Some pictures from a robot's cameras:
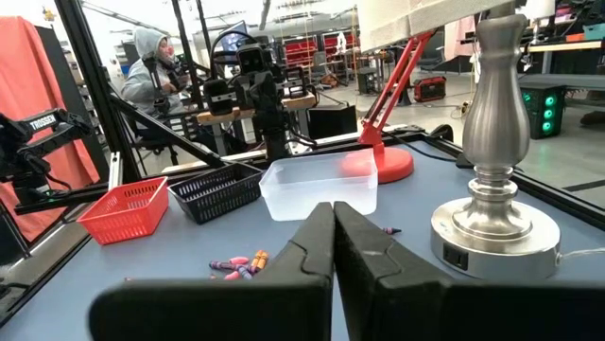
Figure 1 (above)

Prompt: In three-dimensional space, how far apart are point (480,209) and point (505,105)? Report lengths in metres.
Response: 0.115 meters

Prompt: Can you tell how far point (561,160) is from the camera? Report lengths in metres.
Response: 2.798 meters

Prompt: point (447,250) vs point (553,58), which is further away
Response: Point (553,58)

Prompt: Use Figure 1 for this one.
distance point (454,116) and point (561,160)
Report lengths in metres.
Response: 1.237 meters

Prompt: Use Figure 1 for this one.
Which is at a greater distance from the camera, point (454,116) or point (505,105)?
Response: Point (454,116)

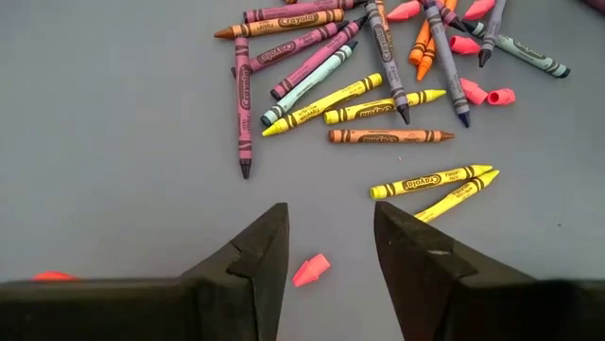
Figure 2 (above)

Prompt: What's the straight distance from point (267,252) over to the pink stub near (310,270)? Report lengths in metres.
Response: 0.126 meters

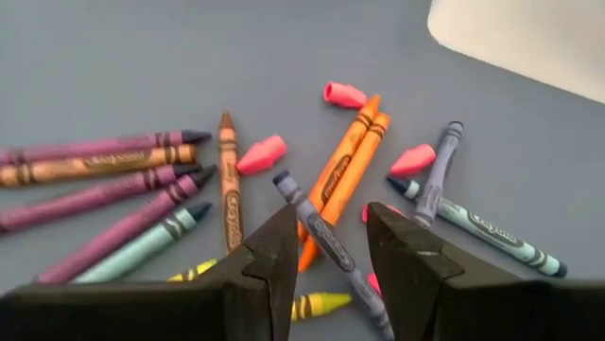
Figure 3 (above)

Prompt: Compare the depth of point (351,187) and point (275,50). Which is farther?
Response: Point (275,50)

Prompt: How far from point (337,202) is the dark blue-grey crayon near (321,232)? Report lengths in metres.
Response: 0.019 meters

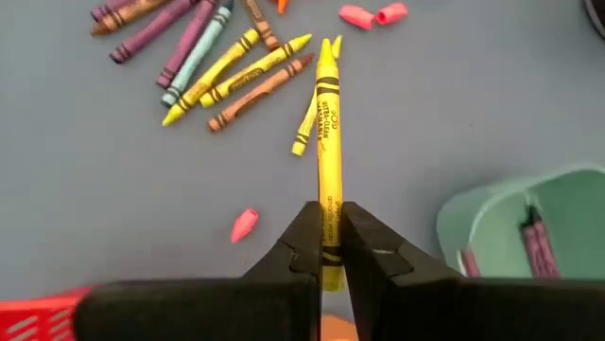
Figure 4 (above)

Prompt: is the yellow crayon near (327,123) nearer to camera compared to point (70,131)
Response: Yep

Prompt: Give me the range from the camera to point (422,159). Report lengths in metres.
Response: 0.234 meters

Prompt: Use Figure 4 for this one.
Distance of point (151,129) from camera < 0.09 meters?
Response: Nope

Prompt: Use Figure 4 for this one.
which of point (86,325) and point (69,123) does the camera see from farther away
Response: Point (69,123)

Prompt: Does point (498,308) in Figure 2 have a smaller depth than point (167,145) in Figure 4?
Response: Yep

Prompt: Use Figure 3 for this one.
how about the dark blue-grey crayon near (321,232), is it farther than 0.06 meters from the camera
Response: Yep

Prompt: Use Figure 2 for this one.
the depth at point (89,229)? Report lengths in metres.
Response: 0.187 meters

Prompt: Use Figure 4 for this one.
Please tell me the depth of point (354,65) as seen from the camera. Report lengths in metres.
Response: 0.229 meters

